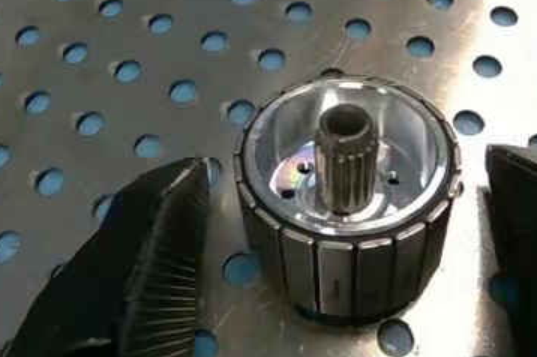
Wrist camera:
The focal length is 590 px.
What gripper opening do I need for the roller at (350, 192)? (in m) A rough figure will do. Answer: 0.03 metres
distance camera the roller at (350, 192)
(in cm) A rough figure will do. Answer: 9 centimetres
